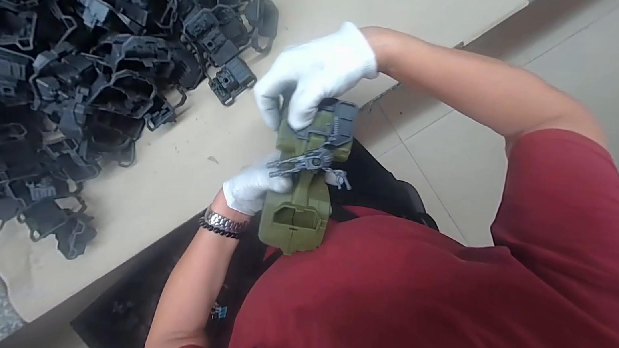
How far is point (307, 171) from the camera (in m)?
0.261
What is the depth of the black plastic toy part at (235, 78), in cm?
41.2
